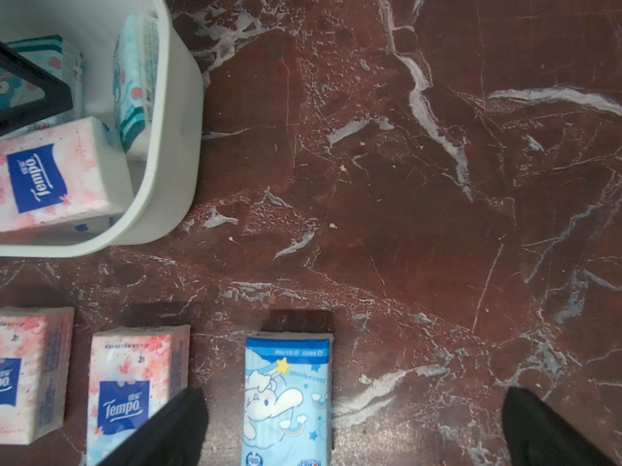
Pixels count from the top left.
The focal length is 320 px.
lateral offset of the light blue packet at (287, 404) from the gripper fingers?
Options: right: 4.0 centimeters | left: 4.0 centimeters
left: 4.0 centimeters
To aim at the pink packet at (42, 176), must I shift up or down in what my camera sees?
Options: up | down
up
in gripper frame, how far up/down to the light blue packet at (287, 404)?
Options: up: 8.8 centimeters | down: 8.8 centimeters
down: 8.8 centimeters
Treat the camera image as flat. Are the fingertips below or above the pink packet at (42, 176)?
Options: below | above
below
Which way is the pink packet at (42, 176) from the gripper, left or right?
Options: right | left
left
